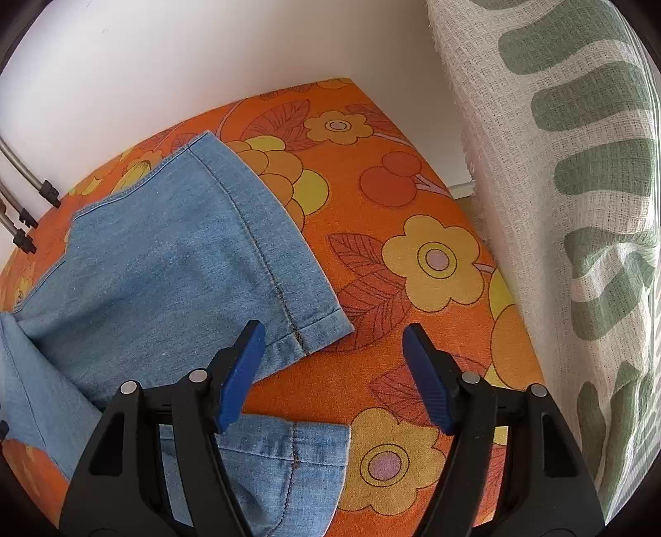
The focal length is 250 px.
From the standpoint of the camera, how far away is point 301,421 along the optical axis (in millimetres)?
124

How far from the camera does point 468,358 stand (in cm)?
13.8

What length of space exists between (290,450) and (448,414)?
93 millimetres

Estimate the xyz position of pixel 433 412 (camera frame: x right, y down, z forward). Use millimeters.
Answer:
(35, 51, 71)

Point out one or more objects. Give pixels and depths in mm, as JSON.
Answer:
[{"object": "hems", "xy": [306, 326], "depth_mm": 143}]

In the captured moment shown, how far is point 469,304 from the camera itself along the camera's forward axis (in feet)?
0.50

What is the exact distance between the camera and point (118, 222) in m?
0.18

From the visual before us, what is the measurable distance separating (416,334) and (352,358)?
0.06 meters

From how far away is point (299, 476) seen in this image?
0.331 ft

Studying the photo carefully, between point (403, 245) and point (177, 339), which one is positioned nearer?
point (177, 339)

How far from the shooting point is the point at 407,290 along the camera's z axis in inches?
6.27

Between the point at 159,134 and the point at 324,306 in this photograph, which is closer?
the point at 324,306

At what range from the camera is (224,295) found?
0.15m

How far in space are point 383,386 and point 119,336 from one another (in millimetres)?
184

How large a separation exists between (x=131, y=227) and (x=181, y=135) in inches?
5.34

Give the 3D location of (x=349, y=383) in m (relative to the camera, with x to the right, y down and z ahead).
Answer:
(0.011, 0.071, 0.137)

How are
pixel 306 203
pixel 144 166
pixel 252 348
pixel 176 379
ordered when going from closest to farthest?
pixel 252 348 → pixel 176 379 → pixel 306 203 → pixel 144 166

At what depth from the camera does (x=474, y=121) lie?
123 millimetres
